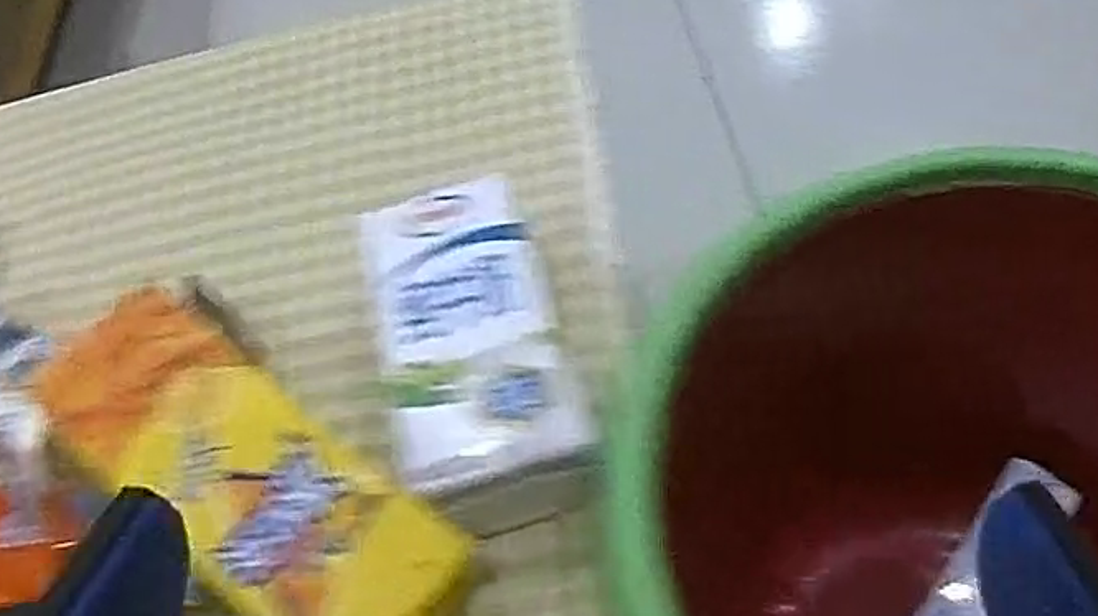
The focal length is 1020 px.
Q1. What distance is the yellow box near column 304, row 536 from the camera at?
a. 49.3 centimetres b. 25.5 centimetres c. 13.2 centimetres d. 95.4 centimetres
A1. b

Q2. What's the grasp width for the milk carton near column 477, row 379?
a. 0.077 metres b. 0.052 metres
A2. b

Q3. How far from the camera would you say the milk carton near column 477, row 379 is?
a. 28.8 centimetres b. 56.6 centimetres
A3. a

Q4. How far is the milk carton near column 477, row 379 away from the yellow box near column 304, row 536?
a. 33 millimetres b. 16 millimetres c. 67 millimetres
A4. c

